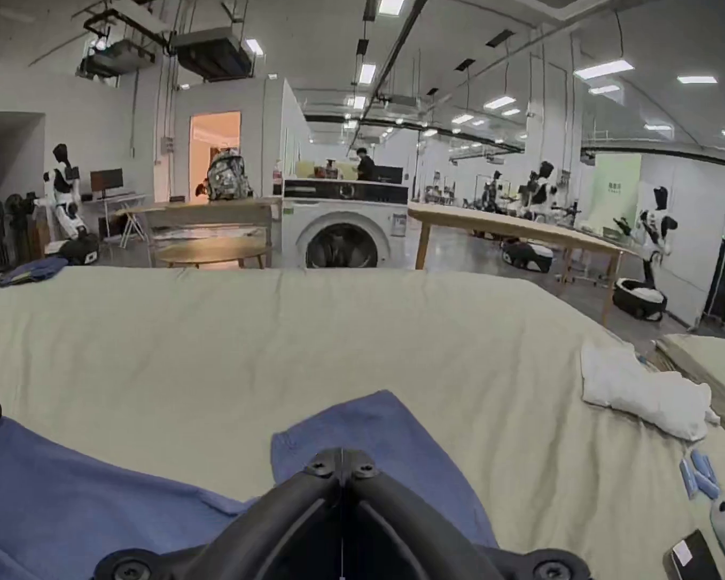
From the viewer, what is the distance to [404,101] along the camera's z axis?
22.365 feet

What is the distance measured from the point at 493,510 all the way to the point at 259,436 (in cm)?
25.8

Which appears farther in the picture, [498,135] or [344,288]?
[498,135]

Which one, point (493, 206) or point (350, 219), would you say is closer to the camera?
point (350, 219)

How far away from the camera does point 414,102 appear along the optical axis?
22.431ft

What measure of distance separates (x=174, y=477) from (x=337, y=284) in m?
0.605

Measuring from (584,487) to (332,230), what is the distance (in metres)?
1.359

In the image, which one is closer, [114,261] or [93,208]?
[114,261]

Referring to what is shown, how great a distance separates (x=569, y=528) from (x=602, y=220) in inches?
207.56

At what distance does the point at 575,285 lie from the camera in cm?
359.6

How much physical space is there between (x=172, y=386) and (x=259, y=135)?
632.9 centimetres

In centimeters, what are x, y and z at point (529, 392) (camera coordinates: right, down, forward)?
(25.4, 14.8, 39.9)

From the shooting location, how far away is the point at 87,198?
3.597m

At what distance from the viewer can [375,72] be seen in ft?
20.820

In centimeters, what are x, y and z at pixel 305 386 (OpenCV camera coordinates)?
(-7.5, 12.8, 38.4)

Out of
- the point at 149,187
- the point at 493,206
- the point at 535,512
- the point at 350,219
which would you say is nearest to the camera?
the point at 535,512

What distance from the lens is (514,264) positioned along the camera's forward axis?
12.981 ft

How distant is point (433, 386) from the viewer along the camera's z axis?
0.407 m

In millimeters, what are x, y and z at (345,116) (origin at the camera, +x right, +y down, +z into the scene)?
(-375, -4504, 7106)

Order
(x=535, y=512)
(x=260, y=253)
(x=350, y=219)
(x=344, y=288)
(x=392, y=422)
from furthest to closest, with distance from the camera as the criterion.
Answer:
1. (x=260, y=253)
2. (x=350, y=219)
3. (x=344, y=288)
4. (x=392, y=422)
5. (x=535, y=512)

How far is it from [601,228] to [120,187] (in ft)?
26.521

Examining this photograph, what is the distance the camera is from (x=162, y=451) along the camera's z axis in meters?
0.245

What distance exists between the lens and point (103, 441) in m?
0.229
